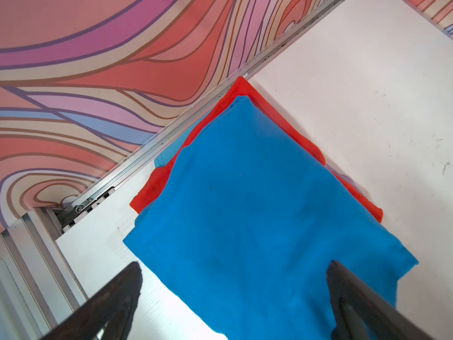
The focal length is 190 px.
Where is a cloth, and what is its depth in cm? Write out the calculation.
Position in the image: (250, 221)
Edges: (199, 315), (336, 178)
Span in pixels = sqrt((336 - 199)^2 + (315 - 178)^2) = 194 px
Actual span ≈ 18.2 cm
Depth = focal length * actual span / span in pixels = 190 * 18.2 / 194 = 17.8 cm
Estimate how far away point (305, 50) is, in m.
0.340
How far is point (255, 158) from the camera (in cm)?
19.5
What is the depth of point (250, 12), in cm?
29.5
